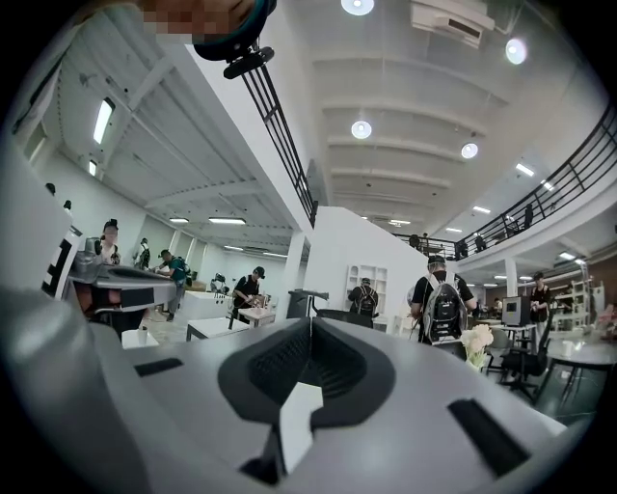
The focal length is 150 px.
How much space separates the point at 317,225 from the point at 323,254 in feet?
3.27

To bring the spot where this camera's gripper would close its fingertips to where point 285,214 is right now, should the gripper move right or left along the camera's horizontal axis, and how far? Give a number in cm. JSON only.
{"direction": "left", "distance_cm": 50.3}

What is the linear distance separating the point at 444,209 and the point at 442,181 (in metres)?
1.77

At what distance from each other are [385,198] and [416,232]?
4.01 meters

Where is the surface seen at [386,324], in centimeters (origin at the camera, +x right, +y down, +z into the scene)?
(169.5, 177.7, 288.4)

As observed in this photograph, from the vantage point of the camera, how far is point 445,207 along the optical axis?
19.747ft

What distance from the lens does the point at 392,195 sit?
7.00 metres

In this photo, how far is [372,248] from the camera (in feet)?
13.07

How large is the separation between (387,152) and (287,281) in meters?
6.08

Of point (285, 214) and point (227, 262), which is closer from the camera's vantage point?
point (285, 214)

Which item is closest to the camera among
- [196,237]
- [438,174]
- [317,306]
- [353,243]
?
[317,306]

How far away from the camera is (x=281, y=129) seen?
2.10 metres

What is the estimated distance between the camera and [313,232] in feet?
15.00

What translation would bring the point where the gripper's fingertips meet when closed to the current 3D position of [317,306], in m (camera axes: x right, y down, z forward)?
(0.120, 1.062, 2.502)

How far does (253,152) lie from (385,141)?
5.43m

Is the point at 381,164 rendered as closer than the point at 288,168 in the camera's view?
No

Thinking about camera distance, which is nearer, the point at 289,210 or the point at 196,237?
the point at 289,210

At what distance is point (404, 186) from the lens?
621.2 cm

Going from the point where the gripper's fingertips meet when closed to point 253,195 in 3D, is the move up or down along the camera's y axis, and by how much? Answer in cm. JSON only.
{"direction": "up", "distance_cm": 109.5}

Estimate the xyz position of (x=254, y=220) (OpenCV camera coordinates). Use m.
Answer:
(-1.609, -0.745, 3.959)

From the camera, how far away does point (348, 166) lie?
6140mm

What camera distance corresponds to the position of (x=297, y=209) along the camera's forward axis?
9.751 feet

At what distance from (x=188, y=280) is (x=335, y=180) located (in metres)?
7.26

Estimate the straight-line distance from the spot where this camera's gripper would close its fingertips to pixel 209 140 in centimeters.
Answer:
247.8

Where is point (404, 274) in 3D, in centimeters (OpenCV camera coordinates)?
(256.4, 77.0, 360.6)

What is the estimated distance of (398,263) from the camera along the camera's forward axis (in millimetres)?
3721

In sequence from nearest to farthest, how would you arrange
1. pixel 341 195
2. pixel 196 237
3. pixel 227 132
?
pixel 227 132, pixel 196 237, pixel 341 195
